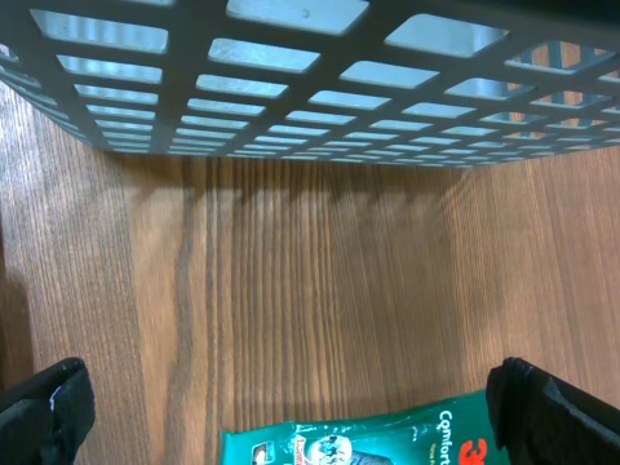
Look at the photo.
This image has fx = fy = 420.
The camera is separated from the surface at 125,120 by 0.177 meters.
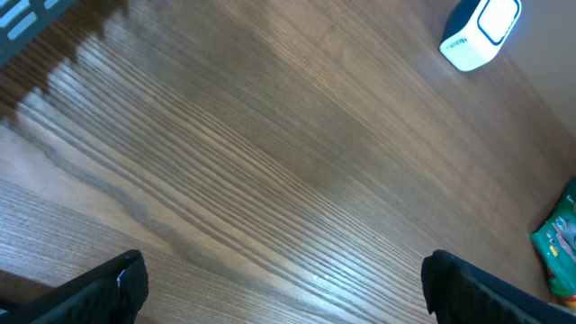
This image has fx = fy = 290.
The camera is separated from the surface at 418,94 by 0.499 meters.
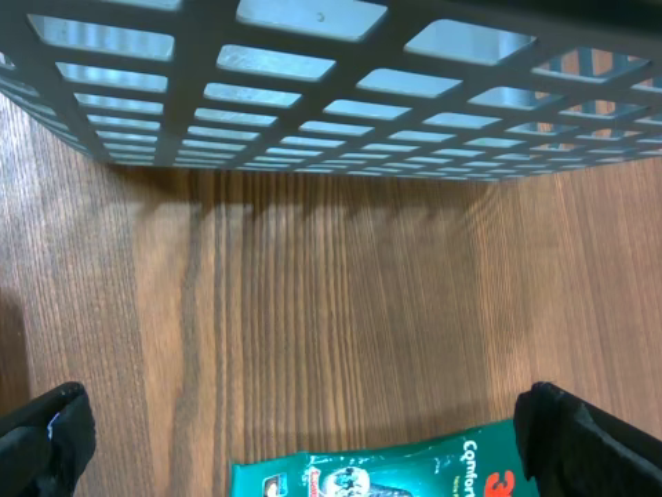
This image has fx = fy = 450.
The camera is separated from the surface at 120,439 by 0.273 meters.
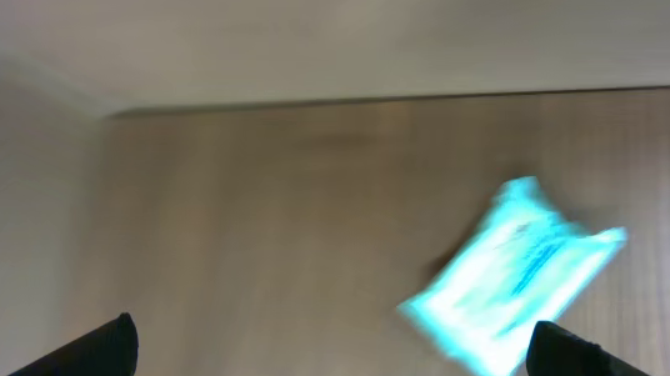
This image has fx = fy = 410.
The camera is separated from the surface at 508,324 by 0.278 meters.
